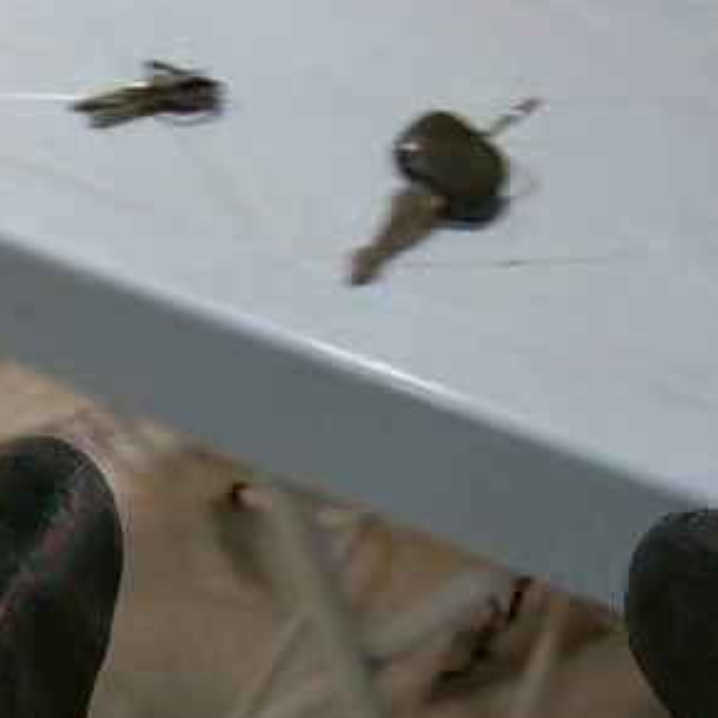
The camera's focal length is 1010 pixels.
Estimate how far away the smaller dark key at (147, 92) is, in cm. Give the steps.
True size ≈ 4.5 cm
Opposite edges: (82, 98), (220, 87)
Apparent size = √((220 - 82)² + (98 - 87)²) = 138 px
Distance from the camera = focal length × true size / apparent size = 1010 × 4.5 / 138 = 32.9 cm
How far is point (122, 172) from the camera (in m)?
0.289
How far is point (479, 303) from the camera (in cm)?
25.5
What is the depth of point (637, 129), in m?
0.354
